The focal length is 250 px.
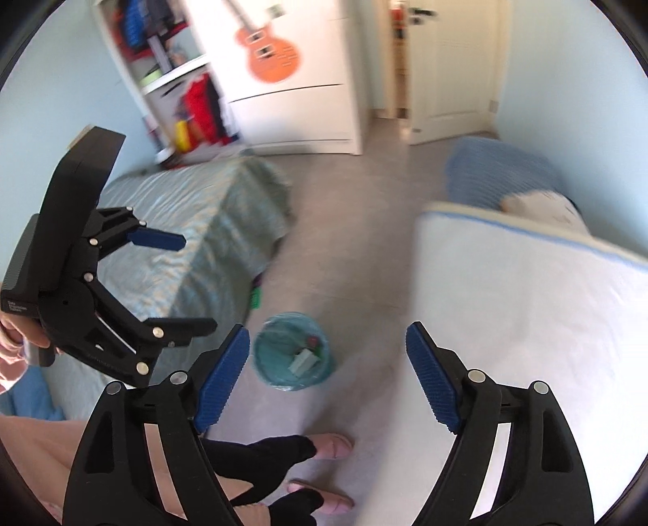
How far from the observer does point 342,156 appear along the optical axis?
140.0 cm

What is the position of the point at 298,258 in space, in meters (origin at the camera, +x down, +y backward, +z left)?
(-0.027, -1.071, 0.126)

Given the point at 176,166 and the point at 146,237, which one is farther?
the point at 176,166

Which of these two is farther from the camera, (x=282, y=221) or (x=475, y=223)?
(x=282, y=221)

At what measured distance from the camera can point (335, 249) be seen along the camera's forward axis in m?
1.063

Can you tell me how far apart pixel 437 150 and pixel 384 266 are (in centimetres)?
89.4

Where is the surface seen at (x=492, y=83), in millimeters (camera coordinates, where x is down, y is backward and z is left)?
(-1194, -1028, -1089)

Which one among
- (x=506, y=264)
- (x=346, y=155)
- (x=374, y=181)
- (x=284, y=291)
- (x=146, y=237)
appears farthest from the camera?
(x=346, y=155)

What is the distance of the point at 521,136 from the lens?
0.981m

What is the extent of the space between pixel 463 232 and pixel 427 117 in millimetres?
1392

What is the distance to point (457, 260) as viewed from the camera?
19.9 cm

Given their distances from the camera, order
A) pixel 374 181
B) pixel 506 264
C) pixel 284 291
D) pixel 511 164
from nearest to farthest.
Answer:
pixel 506 264 → pixel 511 164 → pixel 284 291 → pixel 374 181

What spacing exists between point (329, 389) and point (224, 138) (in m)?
1.721

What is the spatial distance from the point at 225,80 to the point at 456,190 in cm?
133.5

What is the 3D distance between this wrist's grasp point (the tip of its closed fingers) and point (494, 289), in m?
0.152

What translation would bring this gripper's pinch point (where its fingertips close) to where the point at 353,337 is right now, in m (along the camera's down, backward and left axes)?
(0.223, -0.733, -0.093)

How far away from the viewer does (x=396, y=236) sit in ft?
3.431

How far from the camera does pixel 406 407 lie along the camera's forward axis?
6.03 inches

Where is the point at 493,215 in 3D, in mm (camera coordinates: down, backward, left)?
(-52, -218, -176)

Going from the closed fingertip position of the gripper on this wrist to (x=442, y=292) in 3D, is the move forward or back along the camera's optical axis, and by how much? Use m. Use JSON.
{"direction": "forward", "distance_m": 0.059}

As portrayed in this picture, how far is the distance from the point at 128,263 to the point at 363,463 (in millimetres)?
1074

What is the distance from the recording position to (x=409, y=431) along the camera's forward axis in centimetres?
14.3

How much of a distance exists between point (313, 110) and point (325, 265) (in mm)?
868

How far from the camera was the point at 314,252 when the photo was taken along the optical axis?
1.075 meters

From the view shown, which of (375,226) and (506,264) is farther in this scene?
(375,226)

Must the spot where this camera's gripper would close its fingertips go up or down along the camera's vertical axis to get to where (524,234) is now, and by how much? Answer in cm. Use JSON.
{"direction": "up", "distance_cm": 6.8}

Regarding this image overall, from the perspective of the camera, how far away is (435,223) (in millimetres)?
222
